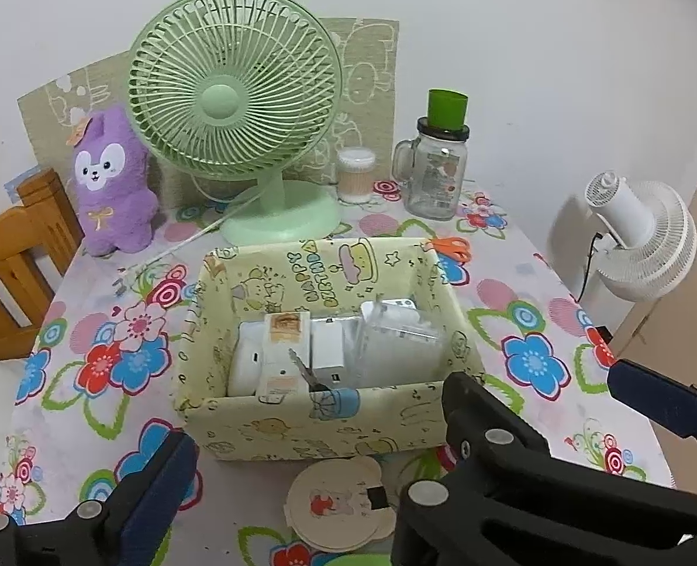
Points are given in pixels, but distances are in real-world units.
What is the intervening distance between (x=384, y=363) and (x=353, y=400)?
0.224 feet

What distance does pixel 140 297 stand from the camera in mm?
396

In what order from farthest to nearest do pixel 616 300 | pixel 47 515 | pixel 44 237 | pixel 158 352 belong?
pixel 616 300
pixel 44 237
pixel 158 352
pixel 47 515

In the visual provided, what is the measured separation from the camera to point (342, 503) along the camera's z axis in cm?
22.6

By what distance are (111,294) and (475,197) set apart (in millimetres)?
584

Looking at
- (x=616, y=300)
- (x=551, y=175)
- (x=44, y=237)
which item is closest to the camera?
(x=44, y=237)

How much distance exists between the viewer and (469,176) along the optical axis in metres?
0.658

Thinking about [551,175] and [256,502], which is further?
[551,175]

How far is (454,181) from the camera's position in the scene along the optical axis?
1.558 ft

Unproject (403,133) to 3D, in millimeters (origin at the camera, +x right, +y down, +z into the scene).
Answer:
(95, -258, 574)

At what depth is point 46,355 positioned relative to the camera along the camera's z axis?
1.057ft

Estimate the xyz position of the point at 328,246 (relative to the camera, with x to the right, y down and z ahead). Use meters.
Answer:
(-0.017, -0.032, 0.309)

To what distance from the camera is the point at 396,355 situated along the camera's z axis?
0.254 metres

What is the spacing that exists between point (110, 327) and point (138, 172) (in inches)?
8.74

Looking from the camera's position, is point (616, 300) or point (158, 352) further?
point (616, 300)

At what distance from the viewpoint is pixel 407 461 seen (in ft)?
0.853

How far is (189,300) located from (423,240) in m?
0.268

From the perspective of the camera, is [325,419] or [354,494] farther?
[354,494]

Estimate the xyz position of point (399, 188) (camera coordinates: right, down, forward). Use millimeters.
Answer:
(86, -161, 594)

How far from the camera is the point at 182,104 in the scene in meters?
0.278

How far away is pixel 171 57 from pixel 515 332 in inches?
17.17

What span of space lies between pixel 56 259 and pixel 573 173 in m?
1.079

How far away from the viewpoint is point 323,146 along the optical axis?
0.562 m
